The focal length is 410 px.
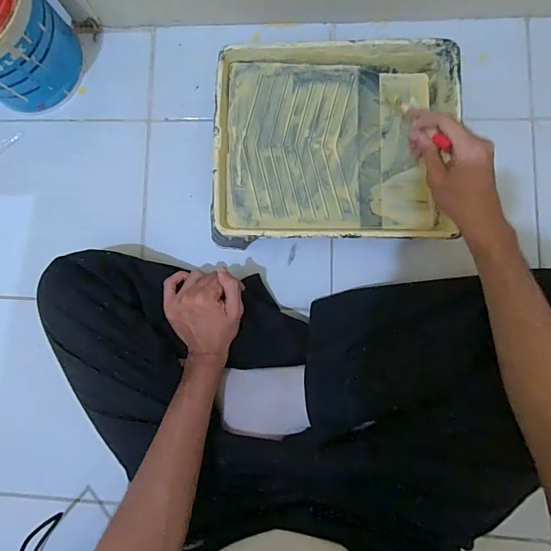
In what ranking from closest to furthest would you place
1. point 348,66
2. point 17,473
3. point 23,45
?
point 23,45
point 348,66
point 17,473

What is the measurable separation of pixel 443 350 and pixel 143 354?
0.394 metres

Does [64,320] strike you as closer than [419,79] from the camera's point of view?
Yes

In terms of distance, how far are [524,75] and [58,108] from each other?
29.17 inches

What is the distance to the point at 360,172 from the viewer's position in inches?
23.82

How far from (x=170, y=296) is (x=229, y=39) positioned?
42.9 centimetres

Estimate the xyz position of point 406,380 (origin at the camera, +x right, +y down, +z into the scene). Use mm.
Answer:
(167, 131, 572)

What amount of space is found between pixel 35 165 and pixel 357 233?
535 millimetres

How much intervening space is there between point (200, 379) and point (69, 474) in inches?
14.79

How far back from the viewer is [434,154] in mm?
457

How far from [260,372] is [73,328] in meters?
0.250

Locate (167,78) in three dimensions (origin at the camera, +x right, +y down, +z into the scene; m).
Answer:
(-0.180, -0.328, 0.619)

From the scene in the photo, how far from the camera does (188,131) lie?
62.7cm

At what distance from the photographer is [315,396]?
0.557 meters

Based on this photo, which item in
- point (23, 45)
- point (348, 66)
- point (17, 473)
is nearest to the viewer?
point (23, 45)

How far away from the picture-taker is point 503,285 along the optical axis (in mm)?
440

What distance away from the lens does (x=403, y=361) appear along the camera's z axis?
1.900 feet

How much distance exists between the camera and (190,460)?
0.449 metres

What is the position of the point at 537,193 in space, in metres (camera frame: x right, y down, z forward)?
(0.385, -0.129, 0.632)

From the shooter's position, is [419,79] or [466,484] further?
[419,79]

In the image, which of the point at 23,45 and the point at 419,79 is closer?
the point at 23,45

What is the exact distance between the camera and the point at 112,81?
2.026 ft

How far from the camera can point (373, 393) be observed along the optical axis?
567 millimetres
